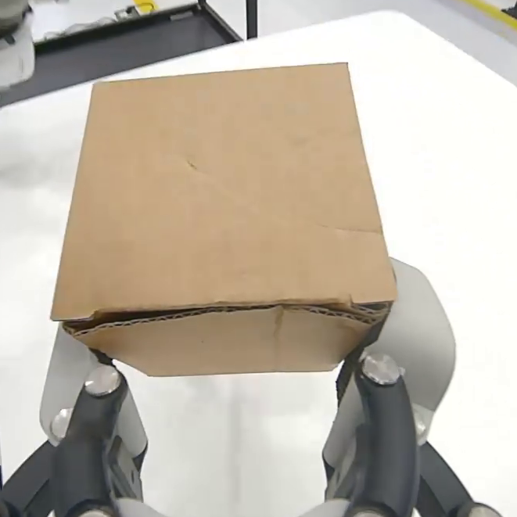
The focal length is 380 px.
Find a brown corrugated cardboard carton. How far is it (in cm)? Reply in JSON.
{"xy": [223, 238], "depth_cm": 8.5}
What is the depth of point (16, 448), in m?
0.241
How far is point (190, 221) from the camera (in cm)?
8.8
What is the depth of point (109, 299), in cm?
8.2
